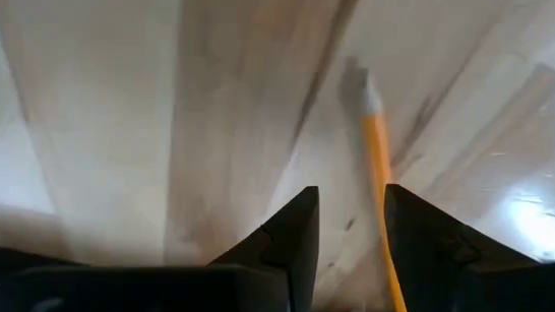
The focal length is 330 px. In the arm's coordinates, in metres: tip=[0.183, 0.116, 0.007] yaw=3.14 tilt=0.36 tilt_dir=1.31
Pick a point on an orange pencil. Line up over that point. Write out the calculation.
Orange pencil: pixel (377, 166)
Going straight down, the gripper lands at: (357, 165)
Error right in the picture: about 0.007 m
Error up in the picture: about 0.000 m
Picture right, in the arm's axes = (cos(yaw), sin(yaw)) = (cos(3.14), sin(3.14)) = (-1.000, 0.002)
Picture up, in the arm's axes = (-sin(yaw), cos(yaw)) = (-0.002, -1.000)
Move = error right * picture right + error up * picture up = 0.007 * (-1.000, 0.002) + 0.000 * (-0.002, -1.000) = (-0.007, 0.000) m
Target = tip + move = (0.183, 0.116) + (-0.007, 0.000) = (0.176, 0.116) m
Length of the move = sqrt((-0.007)^2 + 0.000^2) = 0.007 m
Lined up before the move (within 0.02 m)? 0.007 < 0.02, so yes
